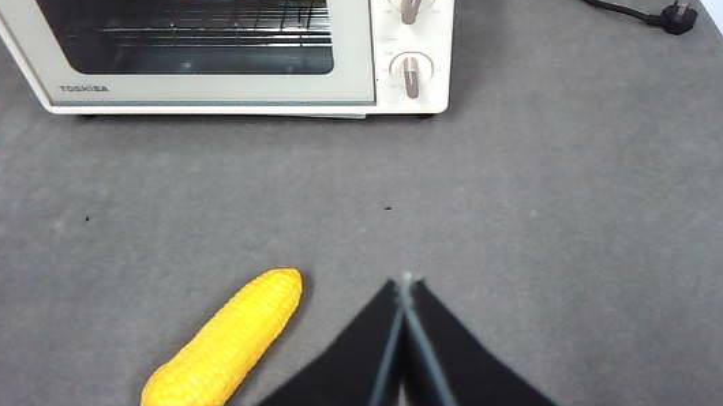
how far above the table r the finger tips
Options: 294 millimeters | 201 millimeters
294 millimeters
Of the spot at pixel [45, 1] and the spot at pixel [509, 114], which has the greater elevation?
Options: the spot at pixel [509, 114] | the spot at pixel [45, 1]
the spot at pixel [45, 1]
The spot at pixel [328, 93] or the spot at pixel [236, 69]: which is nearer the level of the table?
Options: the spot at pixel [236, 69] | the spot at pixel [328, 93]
the spot at pixel [328, 93]
